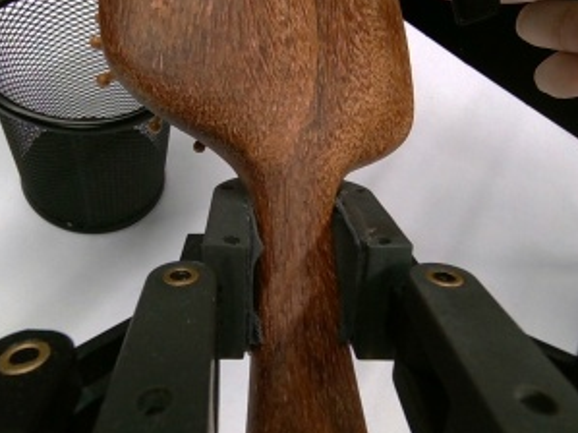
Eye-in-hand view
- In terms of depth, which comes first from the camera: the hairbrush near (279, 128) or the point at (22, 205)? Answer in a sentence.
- Between the hairbrush near (279, 128) and the point at (22, 205), the one that comes first in depth is the hairbrush near (279, 128).
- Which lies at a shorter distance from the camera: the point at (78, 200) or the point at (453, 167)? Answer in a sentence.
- Comparing how far the point at (78, 200) and the point at (453, 167) are from the camera, the nearer is the point at (78, 200).
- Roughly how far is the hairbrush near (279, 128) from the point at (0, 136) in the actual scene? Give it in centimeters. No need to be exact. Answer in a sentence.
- The point at (0, 136) lies at a distance from the hairbrush near (279, 128) of about 25 centimeters.
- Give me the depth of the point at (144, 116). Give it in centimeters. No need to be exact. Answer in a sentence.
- In this image, the depth of the point at (144, 116) is roughly 17 centimeters.
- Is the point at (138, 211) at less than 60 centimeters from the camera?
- Yes.
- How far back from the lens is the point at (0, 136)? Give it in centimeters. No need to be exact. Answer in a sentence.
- Along the camera's viewing axis, the point at (0, 136) is 25 centimeters out.
